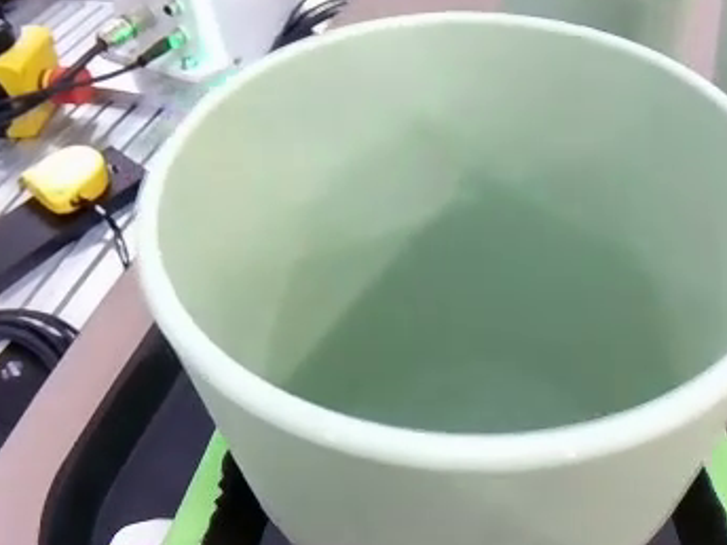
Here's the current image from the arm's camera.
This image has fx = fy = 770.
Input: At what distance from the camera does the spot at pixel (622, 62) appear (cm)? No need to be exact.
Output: about 10 cm
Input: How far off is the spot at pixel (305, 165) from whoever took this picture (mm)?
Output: about 118 mm
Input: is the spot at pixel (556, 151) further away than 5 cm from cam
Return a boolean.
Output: true
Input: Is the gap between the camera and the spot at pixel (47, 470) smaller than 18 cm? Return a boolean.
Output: false
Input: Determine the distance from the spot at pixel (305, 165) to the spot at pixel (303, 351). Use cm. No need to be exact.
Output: about 4 cm
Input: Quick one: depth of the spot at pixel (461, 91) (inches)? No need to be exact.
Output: about 5 in
